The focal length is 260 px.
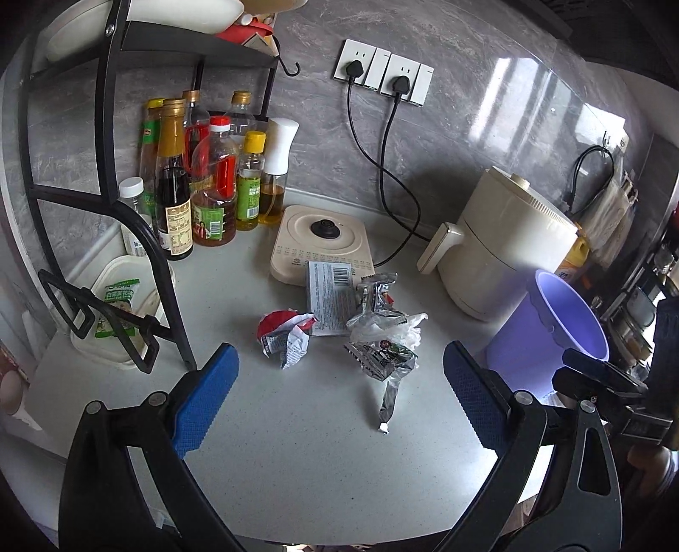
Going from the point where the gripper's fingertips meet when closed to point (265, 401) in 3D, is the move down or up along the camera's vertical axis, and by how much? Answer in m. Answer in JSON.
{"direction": "down", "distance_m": 0.108}

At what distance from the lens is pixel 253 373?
279 mm

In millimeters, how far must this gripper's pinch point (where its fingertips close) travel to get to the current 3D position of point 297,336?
156

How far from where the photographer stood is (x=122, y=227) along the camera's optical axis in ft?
0.967

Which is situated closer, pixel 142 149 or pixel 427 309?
pixel 142 149

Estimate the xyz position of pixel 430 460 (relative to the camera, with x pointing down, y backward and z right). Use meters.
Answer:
(0.225, -0.239, 0.109)

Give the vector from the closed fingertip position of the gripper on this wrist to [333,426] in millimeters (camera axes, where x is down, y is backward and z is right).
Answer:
(136, -125, -5)

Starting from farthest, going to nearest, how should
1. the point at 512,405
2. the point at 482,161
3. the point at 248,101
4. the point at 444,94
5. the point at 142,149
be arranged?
the point at 482,161
the point at 444,94
the point at 248,101
the point at 142,149
the point at 512,405

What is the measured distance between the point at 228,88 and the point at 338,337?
501 mm

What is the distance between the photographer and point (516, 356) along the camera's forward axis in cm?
30.5

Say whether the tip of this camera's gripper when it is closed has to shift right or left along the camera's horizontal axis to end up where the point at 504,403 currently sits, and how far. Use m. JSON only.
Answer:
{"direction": "right", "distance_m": 0.052}

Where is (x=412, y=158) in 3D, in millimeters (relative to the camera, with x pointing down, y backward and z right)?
(-237, -494, 154)

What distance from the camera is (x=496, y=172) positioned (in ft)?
1.254

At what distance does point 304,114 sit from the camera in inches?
17.31

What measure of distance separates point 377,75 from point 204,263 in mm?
452

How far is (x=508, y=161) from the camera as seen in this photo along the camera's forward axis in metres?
0.471

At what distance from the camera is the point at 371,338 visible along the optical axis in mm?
300

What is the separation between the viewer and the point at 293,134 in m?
0.413

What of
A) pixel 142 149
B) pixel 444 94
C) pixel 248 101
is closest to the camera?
pixel 142 149

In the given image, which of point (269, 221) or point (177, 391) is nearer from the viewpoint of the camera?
point (177, 391)

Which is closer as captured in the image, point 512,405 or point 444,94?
point 512,405

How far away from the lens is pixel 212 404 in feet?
0.261

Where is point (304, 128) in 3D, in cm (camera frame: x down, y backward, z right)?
(-28.5, -45.8, -6.9)

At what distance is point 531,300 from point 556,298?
5.85 inches

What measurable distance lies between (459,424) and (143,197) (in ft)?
1.821

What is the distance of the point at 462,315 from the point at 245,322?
38.5cm

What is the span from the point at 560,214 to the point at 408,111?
0.347 m
